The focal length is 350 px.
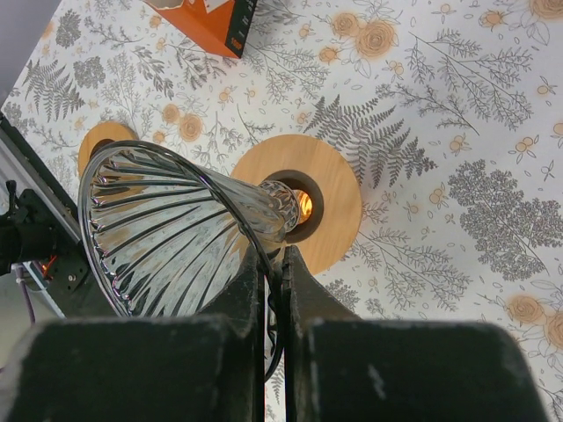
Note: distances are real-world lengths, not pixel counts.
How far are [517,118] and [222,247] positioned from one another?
0.336 m

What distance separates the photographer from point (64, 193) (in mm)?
575

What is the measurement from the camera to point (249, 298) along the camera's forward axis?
8.9cm

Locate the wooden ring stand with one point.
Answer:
(321, 207)

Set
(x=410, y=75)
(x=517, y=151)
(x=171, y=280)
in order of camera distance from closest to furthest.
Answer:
(x=171, y=280) → (x=517, y=151) → (x=410, y=75)

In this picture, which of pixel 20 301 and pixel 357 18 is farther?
pixel 20 301

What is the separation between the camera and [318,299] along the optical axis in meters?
0.088

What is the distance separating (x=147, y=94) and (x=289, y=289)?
50.2 centimetres

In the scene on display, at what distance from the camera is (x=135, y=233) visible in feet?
0.582

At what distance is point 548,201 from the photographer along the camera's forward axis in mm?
339

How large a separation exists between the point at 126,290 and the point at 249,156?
159 millimetres

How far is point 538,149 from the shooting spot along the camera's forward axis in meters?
0.341

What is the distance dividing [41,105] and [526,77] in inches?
27.87

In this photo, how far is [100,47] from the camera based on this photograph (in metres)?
0.543

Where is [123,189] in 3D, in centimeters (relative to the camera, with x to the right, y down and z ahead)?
(-7.3, -1.1, 16.0)

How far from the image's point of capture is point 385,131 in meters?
0.393

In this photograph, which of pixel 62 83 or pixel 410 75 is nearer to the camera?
pixel 410 75

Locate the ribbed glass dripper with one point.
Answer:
[167, 229]

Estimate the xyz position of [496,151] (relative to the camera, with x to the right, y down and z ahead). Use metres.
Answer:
(0.225, -0.063, 0.354)
